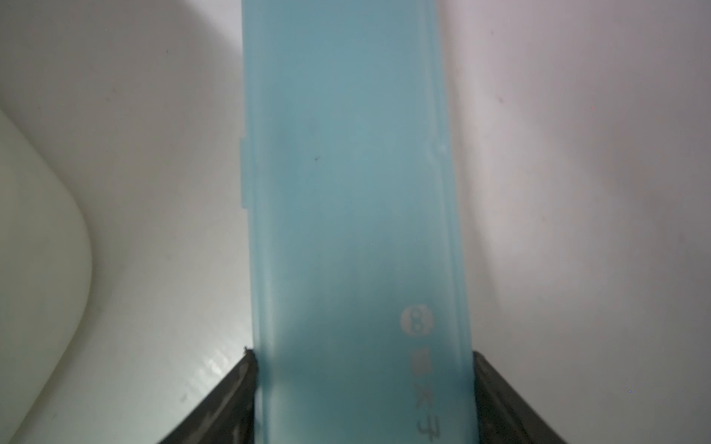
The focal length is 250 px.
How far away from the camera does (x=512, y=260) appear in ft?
0.313

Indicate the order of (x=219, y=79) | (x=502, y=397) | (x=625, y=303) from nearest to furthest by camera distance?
(x=502, y=397) < (x=625, y=303) < (x=219, y=79)

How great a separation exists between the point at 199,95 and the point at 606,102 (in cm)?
16.8

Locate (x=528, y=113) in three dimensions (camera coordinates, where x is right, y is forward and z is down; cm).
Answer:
(6.8, 9.7, -4.0)

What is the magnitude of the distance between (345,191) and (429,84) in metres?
0.052

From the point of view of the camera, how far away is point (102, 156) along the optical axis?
0.372 feet

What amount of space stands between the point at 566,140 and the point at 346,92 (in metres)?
0.086

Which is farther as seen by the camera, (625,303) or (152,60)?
(152,60)

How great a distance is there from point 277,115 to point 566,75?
0.378 feet

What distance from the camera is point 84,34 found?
0.393 ft

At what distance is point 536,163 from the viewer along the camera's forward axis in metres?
0.096

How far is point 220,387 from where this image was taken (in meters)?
0.079

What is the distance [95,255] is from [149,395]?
0.060m

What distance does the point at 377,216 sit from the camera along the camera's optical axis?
9.5cm

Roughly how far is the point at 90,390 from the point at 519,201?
18.9 cm

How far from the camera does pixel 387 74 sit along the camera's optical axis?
99mm

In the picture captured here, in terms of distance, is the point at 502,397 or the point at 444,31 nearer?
the point at 502,397

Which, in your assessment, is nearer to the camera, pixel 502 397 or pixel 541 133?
pixel 502 397

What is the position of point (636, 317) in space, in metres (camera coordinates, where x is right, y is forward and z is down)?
(0.102, 0.090, 0.033)

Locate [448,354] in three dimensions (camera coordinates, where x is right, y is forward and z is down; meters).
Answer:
(0.033, 0.089, 0.044)

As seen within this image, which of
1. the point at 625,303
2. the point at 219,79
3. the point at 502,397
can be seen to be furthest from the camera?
the point at 219,79

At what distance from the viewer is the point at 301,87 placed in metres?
0.101

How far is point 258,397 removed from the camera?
0.092 meters
